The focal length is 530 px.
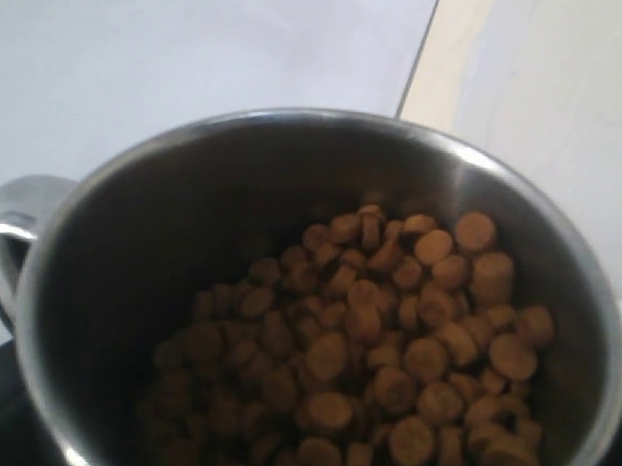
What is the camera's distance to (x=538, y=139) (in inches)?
11.90

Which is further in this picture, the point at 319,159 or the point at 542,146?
the point at 542,146

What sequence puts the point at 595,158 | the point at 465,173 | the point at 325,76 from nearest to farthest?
the point at 465,173 → the point at 595,158 → the point at 325,76

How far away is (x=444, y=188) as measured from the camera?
105 mm

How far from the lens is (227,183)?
10.9 centimetres

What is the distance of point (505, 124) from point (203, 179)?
0.874 feet

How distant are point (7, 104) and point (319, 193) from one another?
0.25 metres

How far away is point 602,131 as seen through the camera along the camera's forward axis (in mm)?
269

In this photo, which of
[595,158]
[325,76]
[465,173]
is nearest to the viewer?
[465,173]

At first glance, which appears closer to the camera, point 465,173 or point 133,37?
point 465,173

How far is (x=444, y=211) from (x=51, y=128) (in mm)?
267

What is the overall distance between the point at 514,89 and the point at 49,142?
0.28 m

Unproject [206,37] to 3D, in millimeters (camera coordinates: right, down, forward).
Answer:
(-62, -116, 315)

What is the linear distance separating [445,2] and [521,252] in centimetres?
33.1

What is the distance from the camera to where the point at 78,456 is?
0.06 m

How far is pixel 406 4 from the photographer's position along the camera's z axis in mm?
366

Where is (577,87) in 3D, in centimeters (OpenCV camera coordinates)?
(14.2, -7.8, 28.4)

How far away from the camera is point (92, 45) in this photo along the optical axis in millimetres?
293

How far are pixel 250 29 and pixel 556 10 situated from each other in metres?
0.18

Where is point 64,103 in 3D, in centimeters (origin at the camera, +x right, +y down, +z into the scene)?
(-13.8, -7.3, 30.1)

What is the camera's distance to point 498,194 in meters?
0.10

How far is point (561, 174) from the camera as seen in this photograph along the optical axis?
28.7 centimetres
